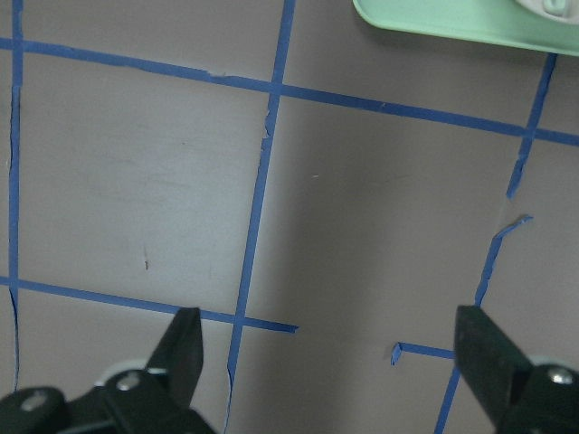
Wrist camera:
Operator: Checking: how far is the spot at [80, 63] from my camera right now?
Robot: 38.2 cm
Operator: How far into the scene is the spot at [484, 30], counting from the camera?
Robot: 36.8 cm
Operator: distance from camera to the spot at [346, 407]?
Robot: 46.6 cm
Operator: is the camera less than 70 cm away from the spot at [6, 311]
Write 1 for yes and 0 for no.
Robot: 1
Operator: the camera and the spot at [91, 173] less than 71 cm apart? Write 1 for yes and 0 for no.
Robot: 1
Operator: I'm checking: the spot at [507, 199] further than 60 cm from the camera? Write 1 for yes and 0 for no.
Robot: 0
Operator: Is the camera more than 5.9 cm away from the spot at [46, 410]? Write 1 for yes and 0 for no.
Robot: 1
